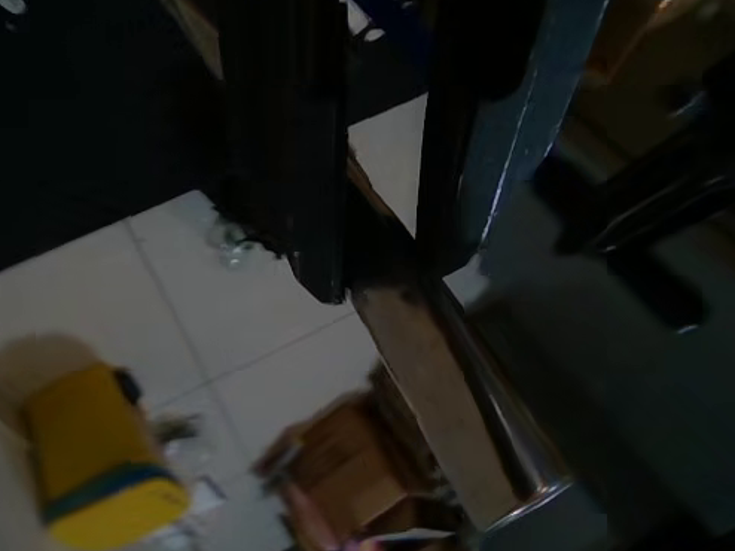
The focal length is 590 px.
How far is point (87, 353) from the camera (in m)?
1.014
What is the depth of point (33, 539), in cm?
86.6
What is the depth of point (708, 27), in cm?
106.8
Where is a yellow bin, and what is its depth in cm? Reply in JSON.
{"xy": [107, 489], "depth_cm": 90.7}
